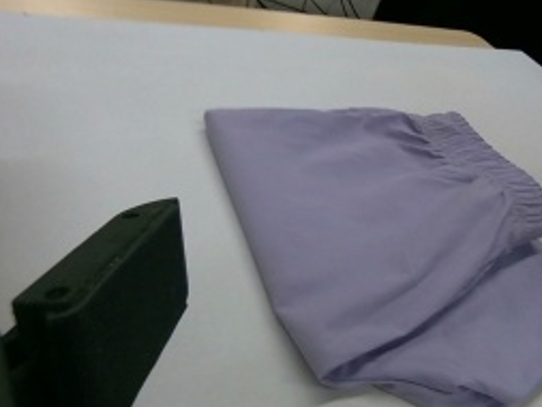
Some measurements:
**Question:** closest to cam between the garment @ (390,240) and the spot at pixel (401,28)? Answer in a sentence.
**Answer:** Of the garment @ (390,240) and the spot at pixel (401,28), the lower depth value goes to the garment @ (390,240).

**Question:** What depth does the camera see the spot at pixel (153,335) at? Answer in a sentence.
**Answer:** The depth of the spot at pixel (153,335) is 83 mm.

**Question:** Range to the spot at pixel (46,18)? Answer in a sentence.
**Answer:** The spot at pixel (46,18) is at a depth of 398 mm.

